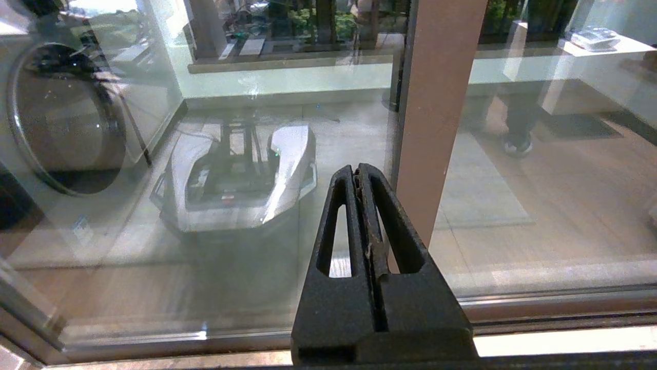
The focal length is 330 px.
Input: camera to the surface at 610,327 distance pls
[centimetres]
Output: 96.4 cm
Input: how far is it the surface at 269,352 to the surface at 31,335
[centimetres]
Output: 62.3 cm
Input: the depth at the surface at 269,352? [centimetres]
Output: 92.1 cm
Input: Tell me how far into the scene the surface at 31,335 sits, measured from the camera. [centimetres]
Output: 86.0 cm
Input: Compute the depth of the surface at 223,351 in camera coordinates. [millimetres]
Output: 941 mm
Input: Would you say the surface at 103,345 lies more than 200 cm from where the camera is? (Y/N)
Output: N
